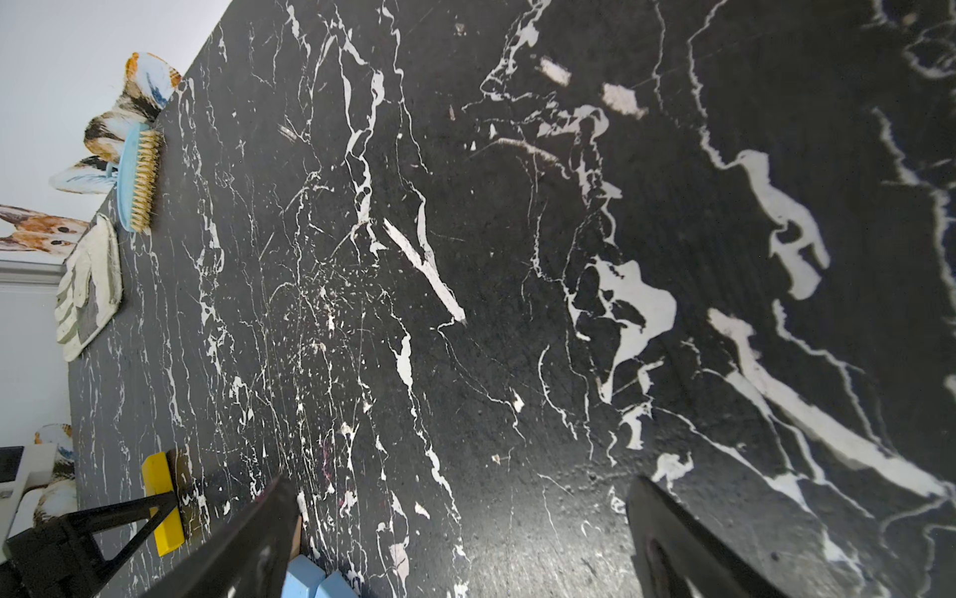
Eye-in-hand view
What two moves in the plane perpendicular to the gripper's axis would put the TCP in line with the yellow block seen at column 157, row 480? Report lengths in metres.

0.311 meters left; 0.212 meters down

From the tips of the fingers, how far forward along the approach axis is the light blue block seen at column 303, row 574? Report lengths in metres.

0.064 meters

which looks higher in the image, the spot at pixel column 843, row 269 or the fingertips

the spot at pixel column 843, row 269

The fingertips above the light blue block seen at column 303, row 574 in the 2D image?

yes

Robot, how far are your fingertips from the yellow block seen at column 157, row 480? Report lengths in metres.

0.410 meters

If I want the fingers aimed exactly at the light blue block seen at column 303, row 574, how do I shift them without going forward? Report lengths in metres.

0.111 meters left; 0.169 meters down

